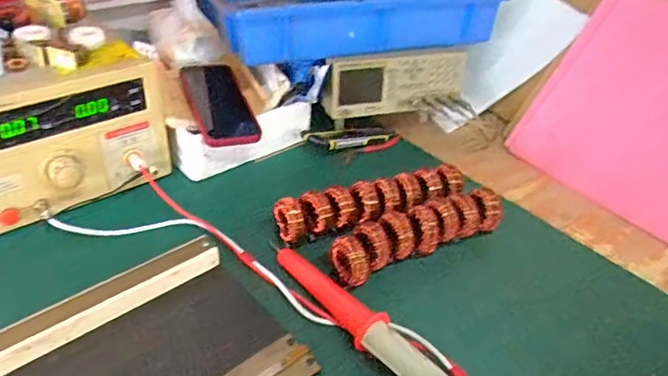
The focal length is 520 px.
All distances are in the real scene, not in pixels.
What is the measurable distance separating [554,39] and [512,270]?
428 mm

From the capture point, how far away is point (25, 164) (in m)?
0.563

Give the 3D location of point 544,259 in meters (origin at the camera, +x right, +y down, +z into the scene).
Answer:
(0.265, 0.091, 0.670)

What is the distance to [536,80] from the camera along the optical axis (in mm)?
895

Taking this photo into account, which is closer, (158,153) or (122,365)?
(122,365)

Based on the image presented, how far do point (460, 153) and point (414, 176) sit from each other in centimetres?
23.6

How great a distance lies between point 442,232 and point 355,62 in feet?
0.953

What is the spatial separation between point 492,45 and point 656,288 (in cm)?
51.6

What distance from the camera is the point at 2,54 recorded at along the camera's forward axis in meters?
0.555

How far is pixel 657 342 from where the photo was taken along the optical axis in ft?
2.024

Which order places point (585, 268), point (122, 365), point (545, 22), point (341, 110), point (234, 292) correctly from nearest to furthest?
point (122, 365) → point (234, 292) → point (585, 268) → point (341, 110) → point (545, 22)

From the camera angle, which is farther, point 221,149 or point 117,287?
point 221,149

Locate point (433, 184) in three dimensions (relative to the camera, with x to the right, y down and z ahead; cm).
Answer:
(12.5, -0.4, 66.7)

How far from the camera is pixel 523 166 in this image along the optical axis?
0.805 metres

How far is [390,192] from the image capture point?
2.104ft

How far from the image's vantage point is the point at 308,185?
740 millimetres

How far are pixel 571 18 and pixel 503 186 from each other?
30.6cm

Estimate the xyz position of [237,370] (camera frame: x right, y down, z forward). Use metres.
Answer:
(-0.090, 0.171, 0.471)

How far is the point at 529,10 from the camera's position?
934mm

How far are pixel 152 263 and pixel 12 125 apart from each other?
0.215 metres

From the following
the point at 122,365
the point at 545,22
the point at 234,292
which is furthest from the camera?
the point at 545,22

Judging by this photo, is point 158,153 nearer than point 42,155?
No

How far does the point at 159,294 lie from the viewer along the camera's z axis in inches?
20.54
